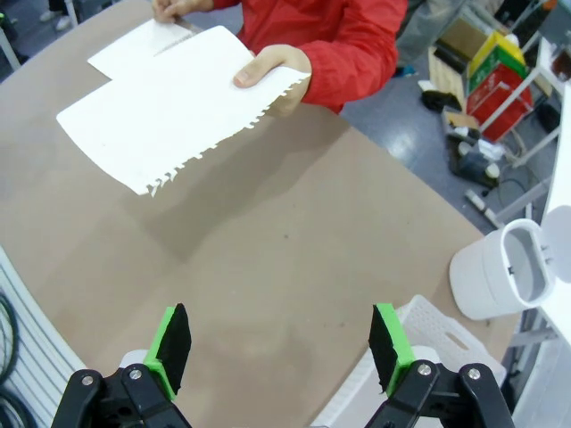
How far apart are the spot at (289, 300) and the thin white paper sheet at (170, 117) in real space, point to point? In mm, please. It's about 292 millimetres.
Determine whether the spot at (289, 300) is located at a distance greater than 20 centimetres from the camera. Yes
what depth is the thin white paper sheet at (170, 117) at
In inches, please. 11 inches.
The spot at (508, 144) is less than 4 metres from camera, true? Yes
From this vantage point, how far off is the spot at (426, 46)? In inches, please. Its depth is about 65 inches.
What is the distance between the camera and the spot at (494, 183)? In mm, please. Around 1753 millimetres.
